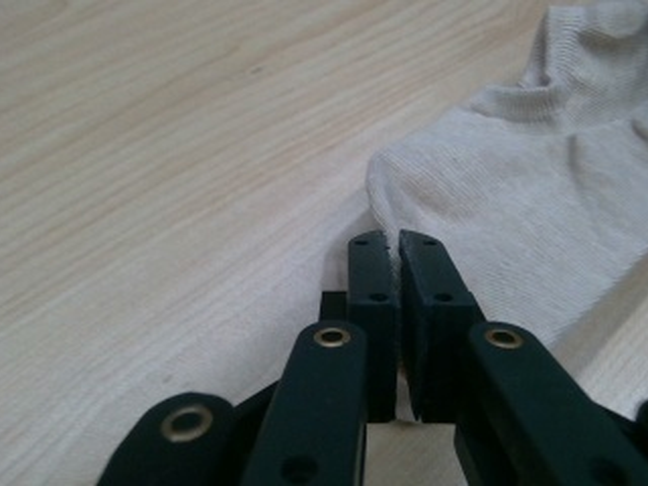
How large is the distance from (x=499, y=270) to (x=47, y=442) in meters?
0.141

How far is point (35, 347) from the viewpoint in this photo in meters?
0.142

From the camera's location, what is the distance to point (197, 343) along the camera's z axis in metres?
0.141

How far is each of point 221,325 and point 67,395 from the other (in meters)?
0.048

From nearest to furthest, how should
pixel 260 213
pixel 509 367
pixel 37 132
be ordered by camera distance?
pixel 509 367 < pixel 260 213 < pixel 37 132

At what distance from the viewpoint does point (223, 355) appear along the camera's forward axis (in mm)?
139

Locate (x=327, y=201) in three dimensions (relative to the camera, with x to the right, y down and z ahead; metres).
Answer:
(0.001, -0.016, 0.168)

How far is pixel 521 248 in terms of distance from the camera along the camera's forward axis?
0.141 m

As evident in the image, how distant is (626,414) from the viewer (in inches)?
4.94

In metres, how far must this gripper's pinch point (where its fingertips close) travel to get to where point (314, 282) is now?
0.044

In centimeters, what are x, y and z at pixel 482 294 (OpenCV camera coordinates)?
(4.7, 1.5, 12.8)

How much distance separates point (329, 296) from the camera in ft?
0.306

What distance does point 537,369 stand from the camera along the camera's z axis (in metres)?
0.062

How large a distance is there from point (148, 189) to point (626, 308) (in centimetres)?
17.7

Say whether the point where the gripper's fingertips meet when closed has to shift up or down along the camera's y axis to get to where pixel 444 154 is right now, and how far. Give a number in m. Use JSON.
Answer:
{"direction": "up", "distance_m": 0.038}

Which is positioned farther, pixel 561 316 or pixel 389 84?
pixel 389 84

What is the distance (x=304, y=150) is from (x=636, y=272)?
0.430ft

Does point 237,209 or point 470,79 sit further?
point 470,79

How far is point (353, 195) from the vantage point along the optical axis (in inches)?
6.68

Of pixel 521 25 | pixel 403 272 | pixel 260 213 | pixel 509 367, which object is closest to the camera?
pixel 509 367

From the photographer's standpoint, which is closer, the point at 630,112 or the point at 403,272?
the point at 403,272

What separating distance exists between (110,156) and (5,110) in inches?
2.37

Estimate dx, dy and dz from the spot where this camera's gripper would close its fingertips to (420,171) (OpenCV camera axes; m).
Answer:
(0.017, -0.031, 0.039)

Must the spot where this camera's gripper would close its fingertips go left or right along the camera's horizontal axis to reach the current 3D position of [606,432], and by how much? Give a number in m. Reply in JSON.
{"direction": "right", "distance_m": 0.017}

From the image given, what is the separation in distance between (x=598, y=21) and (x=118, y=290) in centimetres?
20.5

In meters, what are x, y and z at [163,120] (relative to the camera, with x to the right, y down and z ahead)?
(-0.070, -0.053, 0.193)

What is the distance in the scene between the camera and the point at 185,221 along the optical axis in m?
0.165
